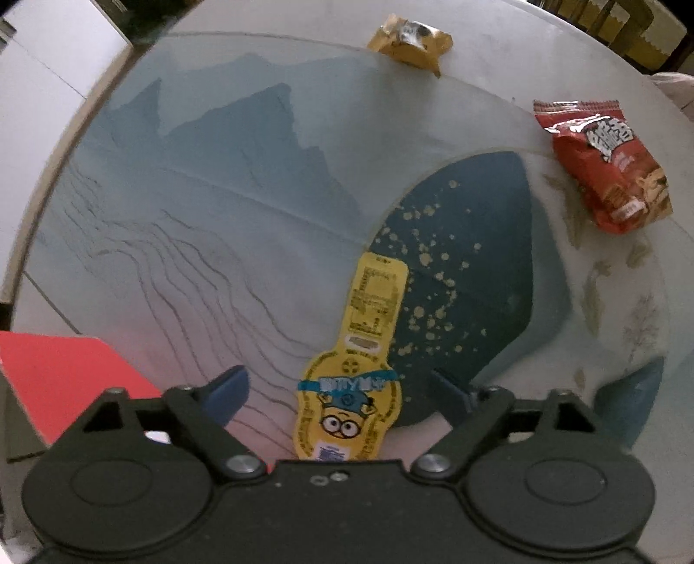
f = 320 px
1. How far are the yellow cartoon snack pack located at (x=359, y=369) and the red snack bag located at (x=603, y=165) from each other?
0.193 m
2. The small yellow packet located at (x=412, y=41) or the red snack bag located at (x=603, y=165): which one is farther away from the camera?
the small yellow packet
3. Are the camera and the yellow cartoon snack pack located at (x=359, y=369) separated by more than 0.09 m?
yes
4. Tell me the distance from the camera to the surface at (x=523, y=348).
0.162 m
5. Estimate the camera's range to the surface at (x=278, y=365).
0.175 m
